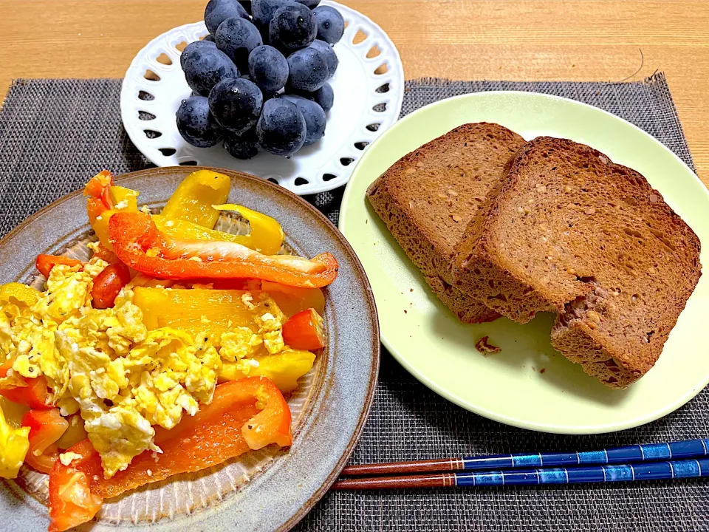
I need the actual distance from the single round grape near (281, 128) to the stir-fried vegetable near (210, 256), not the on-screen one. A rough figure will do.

0.09 m or so.

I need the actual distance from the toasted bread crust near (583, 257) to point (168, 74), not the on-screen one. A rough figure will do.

0.26 m or so.

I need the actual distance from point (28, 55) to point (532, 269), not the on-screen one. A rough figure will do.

0.36 m or so.

